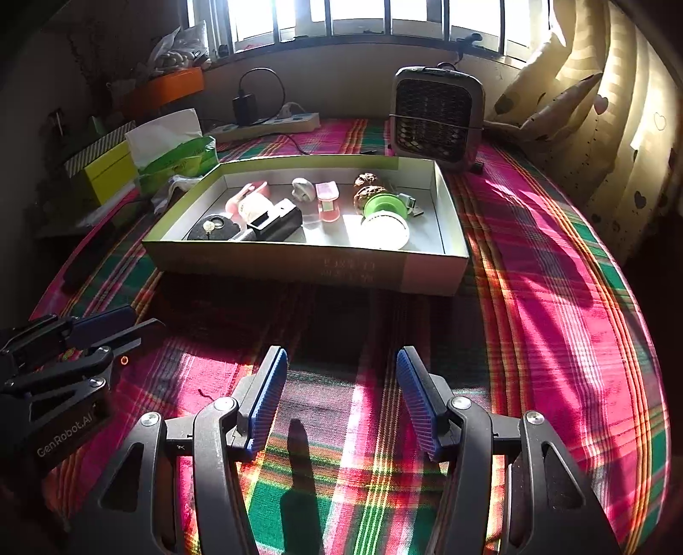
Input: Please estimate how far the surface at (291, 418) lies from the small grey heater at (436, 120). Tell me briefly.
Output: About 32.2 centimetres, straight-line.
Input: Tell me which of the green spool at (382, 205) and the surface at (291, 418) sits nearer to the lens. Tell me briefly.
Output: The surface at (291, 418).
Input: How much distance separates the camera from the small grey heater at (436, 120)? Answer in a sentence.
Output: I'd estimate 24.8 centimetres.
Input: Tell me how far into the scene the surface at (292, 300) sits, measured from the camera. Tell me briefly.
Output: Roughly 16.9 centimetres from the viewpoint.
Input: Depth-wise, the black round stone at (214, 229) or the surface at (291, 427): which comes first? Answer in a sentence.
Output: The nearer one is the surface at (291, 427).
